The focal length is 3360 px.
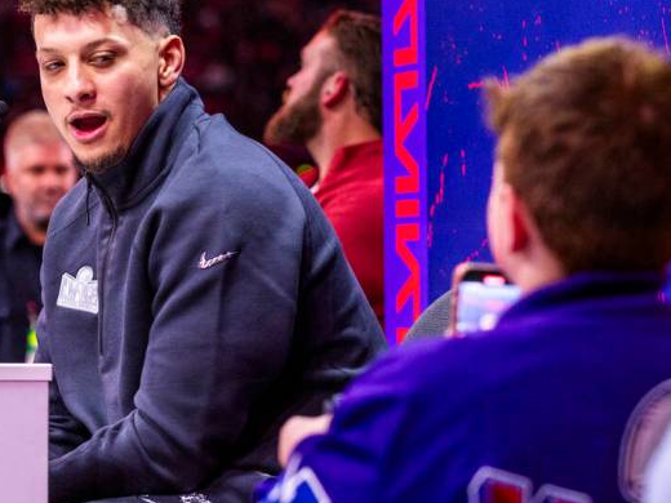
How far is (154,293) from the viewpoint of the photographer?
5.08 metres

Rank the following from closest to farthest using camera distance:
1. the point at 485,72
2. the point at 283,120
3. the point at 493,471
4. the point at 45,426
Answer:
the point at 493,471 < the point at 45,426 < the point at 485,72 < the point at 283,120

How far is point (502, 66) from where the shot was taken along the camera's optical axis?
20.4ft

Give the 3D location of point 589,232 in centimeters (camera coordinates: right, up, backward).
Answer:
(21, 2, -278)

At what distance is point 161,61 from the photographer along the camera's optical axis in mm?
5500

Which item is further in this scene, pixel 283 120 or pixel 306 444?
pixel 283 120

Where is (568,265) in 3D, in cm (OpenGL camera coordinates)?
(20, -1, -283)

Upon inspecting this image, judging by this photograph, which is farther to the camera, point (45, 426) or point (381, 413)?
point (45, 426)

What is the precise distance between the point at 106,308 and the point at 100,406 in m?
0.22

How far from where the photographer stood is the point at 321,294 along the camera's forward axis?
201 inches

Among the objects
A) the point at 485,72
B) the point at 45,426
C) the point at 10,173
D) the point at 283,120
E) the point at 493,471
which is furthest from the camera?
the point at 10,173

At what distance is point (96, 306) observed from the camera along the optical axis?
5.40 meters

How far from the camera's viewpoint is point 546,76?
2.82 meters

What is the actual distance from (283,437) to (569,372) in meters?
0.51

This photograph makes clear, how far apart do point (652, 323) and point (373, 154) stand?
5.45 m

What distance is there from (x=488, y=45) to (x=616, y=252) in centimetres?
351

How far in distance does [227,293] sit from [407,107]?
6.55 feet

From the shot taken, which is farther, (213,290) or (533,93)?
(213,290)

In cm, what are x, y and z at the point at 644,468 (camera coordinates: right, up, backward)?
(25, -17, -269)

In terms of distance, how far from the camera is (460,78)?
648 cm

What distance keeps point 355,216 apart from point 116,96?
2.55m

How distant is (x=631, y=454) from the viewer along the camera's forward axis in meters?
2.69

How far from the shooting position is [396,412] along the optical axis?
271 cm
